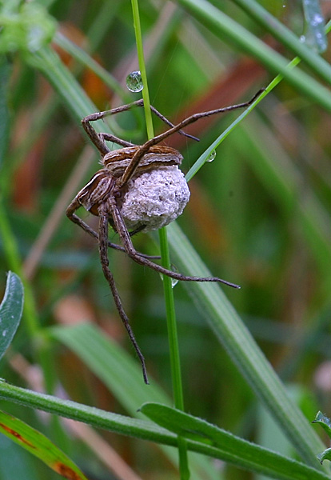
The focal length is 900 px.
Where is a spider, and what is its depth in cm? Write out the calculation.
Position in the image: (136, 196)
Edges: (145, 381), (150, 107)
Apparent size = sqrt((150 - 145)**2 + (381 - 107)**2) = 274 px
Actual size ~ 4.4 cm
Distance = focal length * actual size / apparent size = 900 * 4.4 / 274 = 14.5 cm
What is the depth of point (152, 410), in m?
0.132
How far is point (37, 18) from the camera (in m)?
0.166
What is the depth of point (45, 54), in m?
0.173
